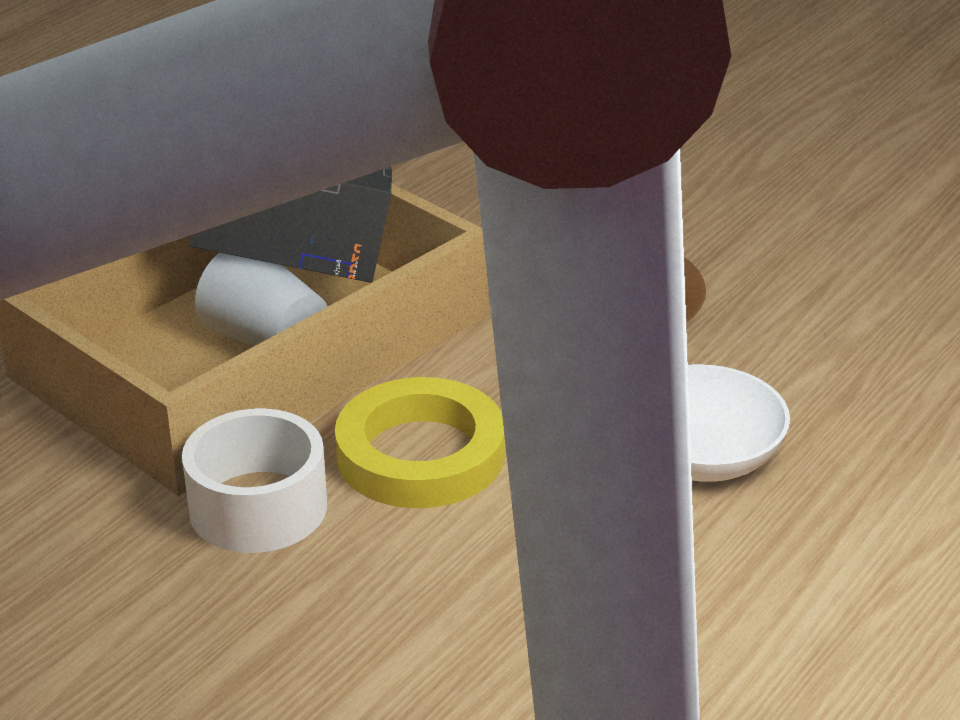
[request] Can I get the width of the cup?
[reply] roughly 0.2 ft
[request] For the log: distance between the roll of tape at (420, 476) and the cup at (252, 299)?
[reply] roughly 0.7 ft
